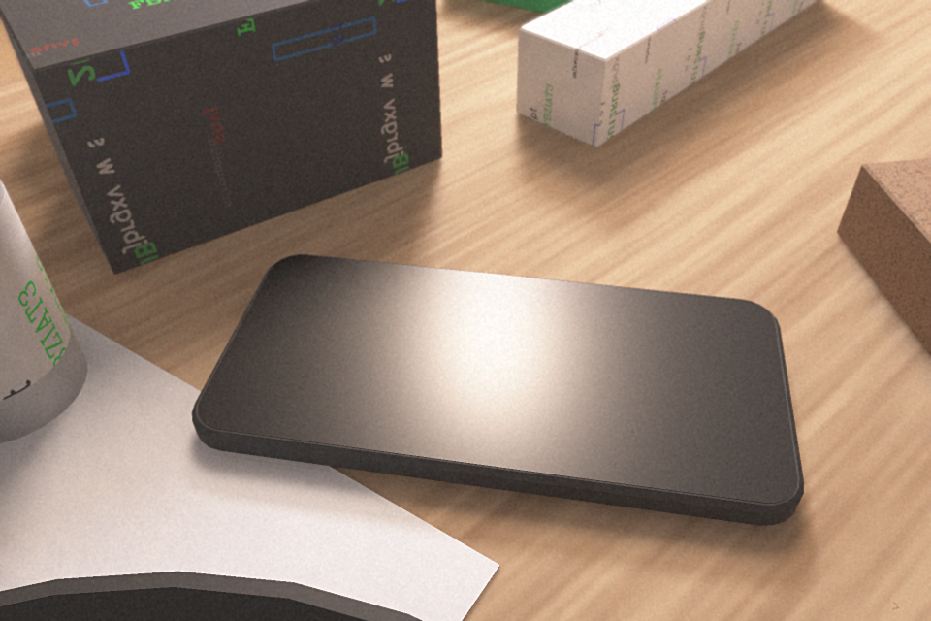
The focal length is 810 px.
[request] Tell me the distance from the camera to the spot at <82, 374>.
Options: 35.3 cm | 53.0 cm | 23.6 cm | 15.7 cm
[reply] 23.6 cm
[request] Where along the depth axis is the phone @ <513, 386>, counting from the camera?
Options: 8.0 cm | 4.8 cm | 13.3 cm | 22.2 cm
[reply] 22.2 cm
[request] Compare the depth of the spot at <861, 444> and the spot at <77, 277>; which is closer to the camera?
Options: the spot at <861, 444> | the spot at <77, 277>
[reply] the spot at <861, 444>
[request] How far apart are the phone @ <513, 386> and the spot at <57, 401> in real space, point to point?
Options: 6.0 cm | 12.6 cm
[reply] 12.6 cm
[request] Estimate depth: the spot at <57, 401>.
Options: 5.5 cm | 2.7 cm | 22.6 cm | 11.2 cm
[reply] 22.6 cm
